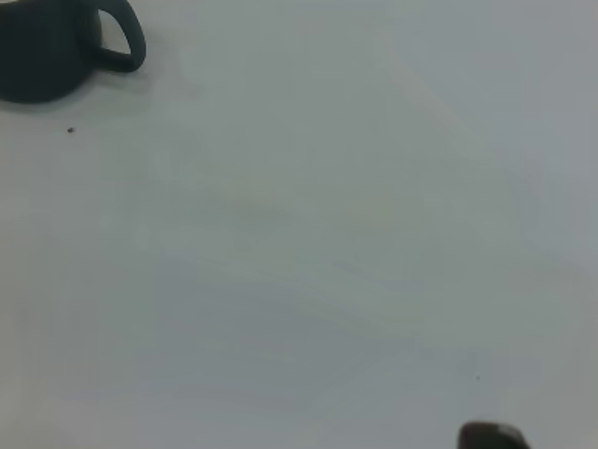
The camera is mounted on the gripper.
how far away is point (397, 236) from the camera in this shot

About 53.9cm

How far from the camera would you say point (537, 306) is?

About 51.4cm

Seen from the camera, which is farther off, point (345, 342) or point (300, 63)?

Point (300, 63)

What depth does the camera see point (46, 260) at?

About 53.2cm

